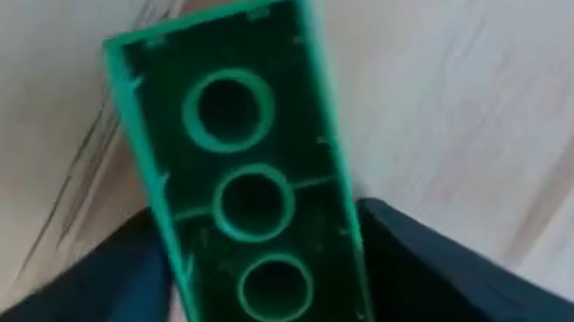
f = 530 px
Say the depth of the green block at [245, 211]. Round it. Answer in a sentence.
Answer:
From where the picture was taken, the green block at [245, 211] is about 4 in away.
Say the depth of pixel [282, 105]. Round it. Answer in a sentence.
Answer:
From where the picture was taken, pixel [282, 105] is about 3 in away.
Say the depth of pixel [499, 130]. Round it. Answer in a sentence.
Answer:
From where the picture was taken, pixel [499, 130] is about 4 in away.
